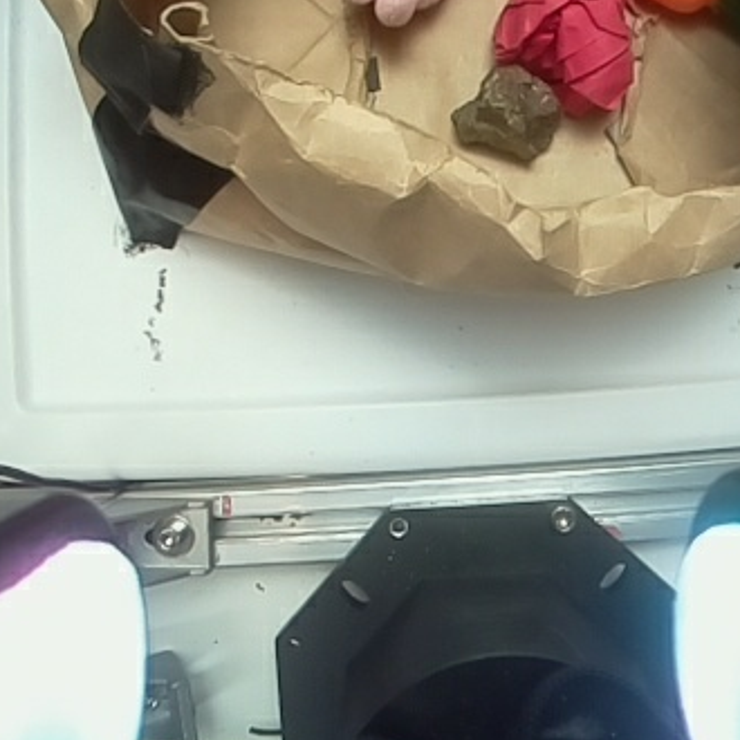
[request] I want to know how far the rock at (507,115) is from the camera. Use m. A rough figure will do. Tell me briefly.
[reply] The z-distance from the camera to the rock at (507,115) is 0.28 meters.
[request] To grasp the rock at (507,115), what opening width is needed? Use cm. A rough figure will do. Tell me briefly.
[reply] A gripper closing on the rock at (507,115) needs an opening of about 3 centimeters.
